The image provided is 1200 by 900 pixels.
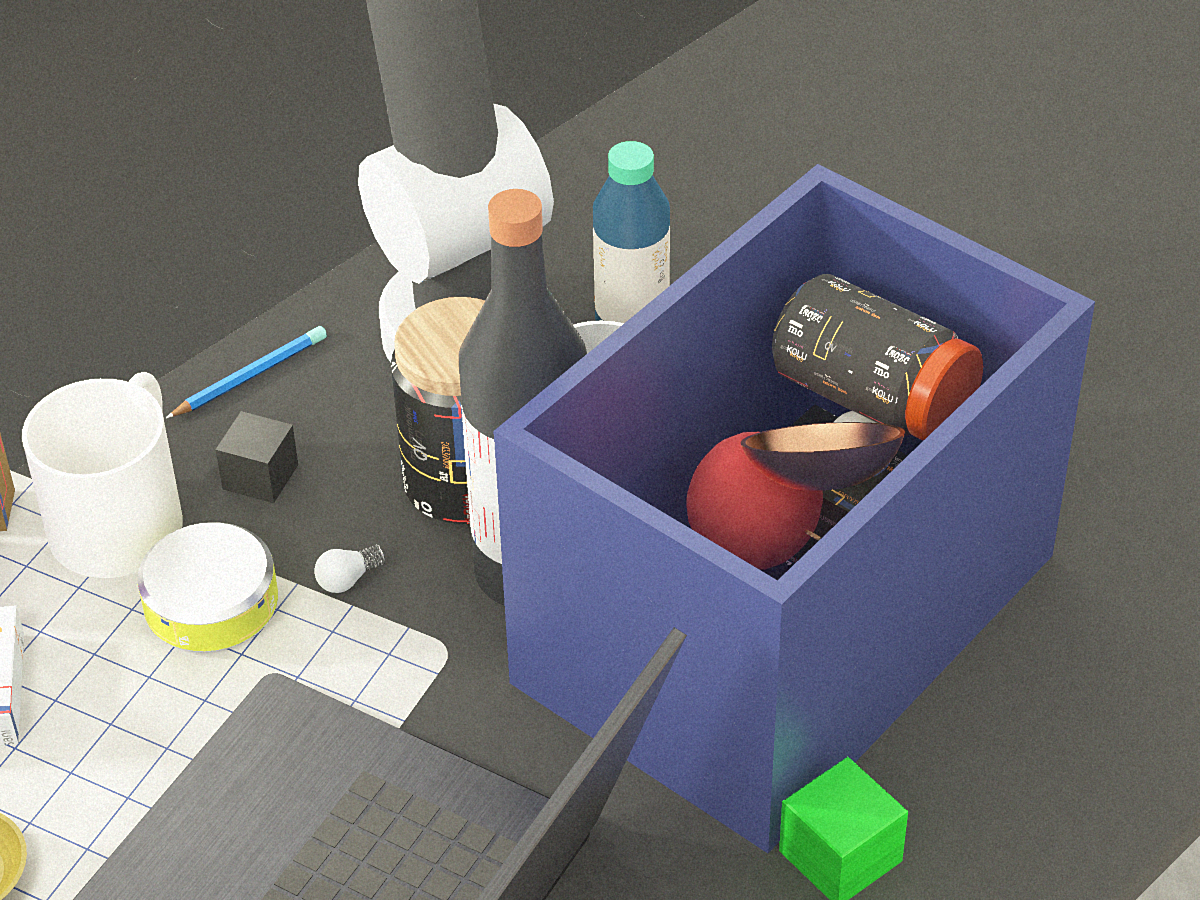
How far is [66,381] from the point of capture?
2109 millimetres

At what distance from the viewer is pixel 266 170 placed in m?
2.157

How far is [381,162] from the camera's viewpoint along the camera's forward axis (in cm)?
164.2

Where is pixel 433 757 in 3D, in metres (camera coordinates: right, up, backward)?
(-0.099, -0.183, -1.506)

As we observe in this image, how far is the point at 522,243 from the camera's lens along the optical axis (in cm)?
141.4

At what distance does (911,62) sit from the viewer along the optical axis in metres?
1.994

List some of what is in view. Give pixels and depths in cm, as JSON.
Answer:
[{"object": "bulb", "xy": [345, 567], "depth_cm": 159.7}, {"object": "mug", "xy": [107, 503], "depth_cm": 157.8}]

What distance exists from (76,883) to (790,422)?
21.65 inches

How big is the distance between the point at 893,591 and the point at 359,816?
0.337 m

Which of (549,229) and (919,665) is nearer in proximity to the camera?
(919,665)

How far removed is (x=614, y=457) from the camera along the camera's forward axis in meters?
1.506

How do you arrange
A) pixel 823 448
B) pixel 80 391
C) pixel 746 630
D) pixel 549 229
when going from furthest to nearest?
pixel 549 229, pixel 80 391, pixel 823 448, pixel 746 630

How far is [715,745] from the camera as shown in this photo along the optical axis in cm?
143.8

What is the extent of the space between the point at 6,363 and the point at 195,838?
2.280 feet

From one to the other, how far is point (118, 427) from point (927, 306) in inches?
20.77

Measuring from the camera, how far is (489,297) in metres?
1.460

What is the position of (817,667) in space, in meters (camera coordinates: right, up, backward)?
(0.120, -0.120, -1.393)
